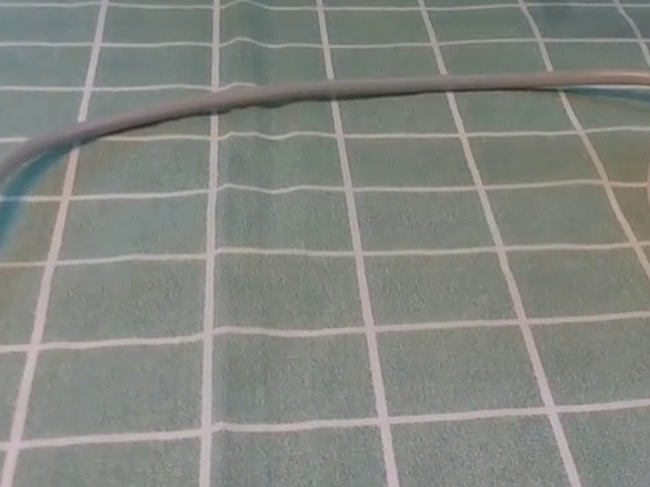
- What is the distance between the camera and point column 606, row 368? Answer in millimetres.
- 352 mm
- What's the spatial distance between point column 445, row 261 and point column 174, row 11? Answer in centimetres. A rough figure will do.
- 22 cm
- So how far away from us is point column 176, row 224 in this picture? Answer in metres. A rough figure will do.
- 0.42 m
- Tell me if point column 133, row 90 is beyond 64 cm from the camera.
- nope
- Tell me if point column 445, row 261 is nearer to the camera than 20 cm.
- nope
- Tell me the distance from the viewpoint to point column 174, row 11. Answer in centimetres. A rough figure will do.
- 56 cm
